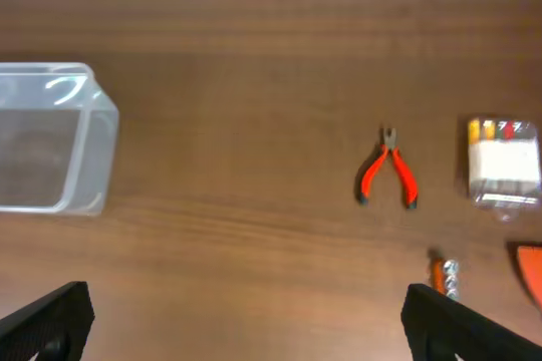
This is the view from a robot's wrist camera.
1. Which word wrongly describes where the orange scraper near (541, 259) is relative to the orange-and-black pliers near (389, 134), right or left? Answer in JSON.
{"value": "left"}
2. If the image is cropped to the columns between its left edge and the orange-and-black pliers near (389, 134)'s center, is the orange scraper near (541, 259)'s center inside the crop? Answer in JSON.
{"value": "no"}
